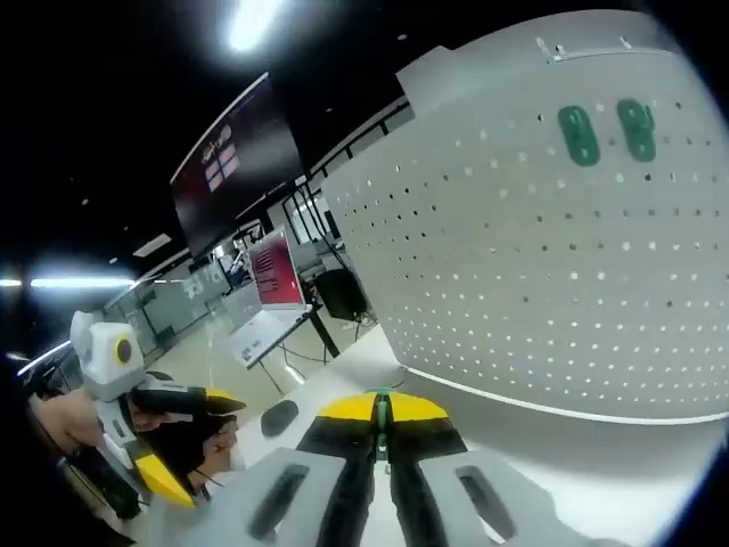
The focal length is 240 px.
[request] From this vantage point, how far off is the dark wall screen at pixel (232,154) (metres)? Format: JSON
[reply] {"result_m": 0.51}
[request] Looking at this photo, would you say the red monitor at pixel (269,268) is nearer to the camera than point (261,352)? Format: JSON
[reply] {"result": false}
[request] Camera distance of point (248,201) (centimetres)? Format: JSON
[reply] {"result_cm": 56}
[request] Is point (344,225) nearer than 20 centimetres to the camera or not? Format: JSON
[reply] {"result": false}
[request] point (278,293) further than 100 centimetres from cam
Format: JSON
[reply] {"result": false}
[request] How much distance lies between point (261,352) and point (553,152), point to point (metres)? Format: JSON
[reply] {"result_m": 0.65}
